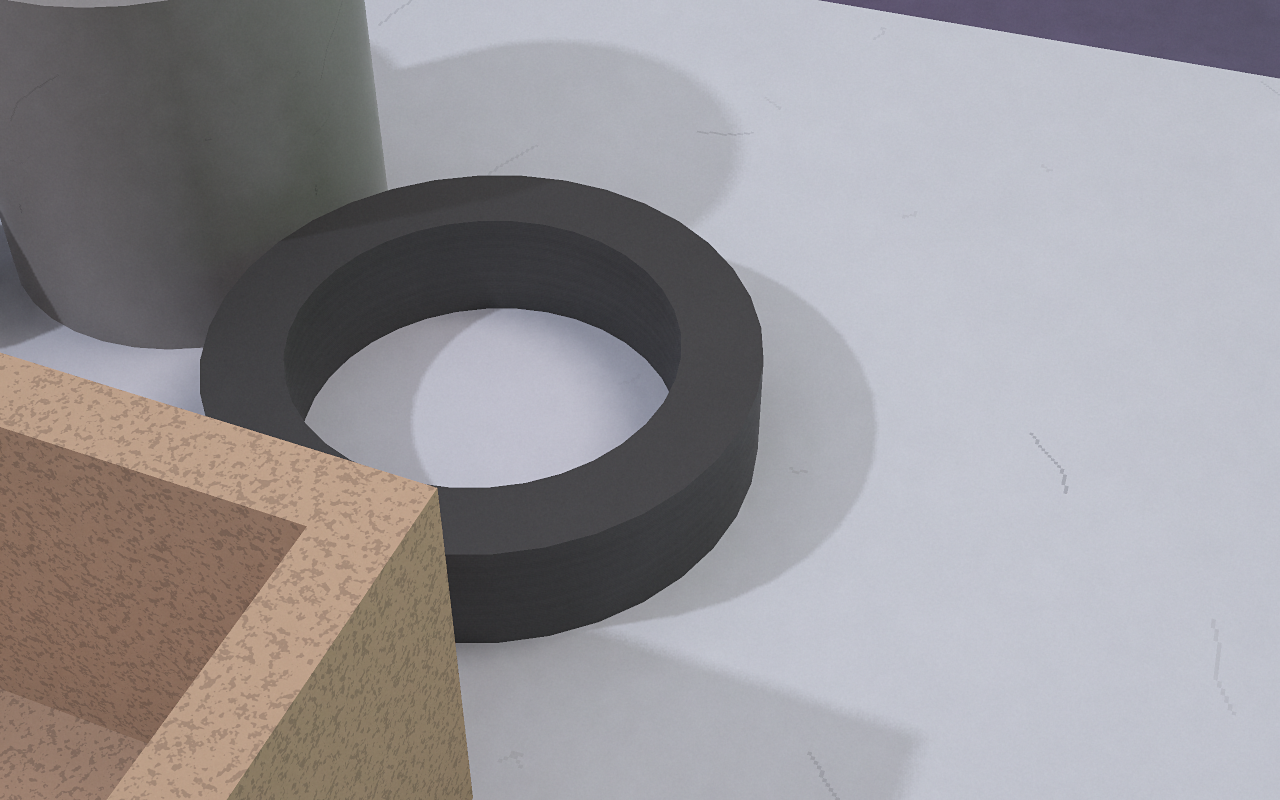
How far is it from point (518,654) over to point (833,172) (mm)?
Answer: 158 millimeters
distance camera point (518,654)
In mm, please.
Answer: 315 millimeters
If I'm looking through this camera, how far away is point (587,34) (mm)?
Answer: 461 millimeters
I'd like the distance from the camera to point (1057,49). In mm, please.
Answer: 456 millimeters
Estimate the distance between the camera and point (986,771). In mm, please.
Answer: 297 millimeters
From this vantage point, how far off is point (833,172) (mm)?
Answer: 418 millimeters
